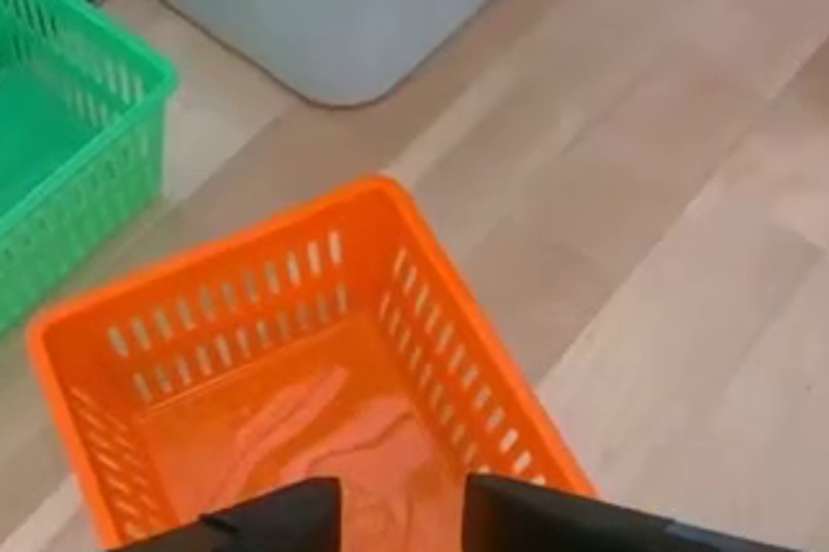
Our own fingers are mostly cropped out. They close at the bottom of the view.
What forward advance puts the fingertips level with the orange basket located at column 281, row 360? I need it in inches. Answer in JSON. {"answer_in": 6.6}
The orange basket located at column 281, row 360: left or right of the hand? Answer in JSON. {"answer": "left"}
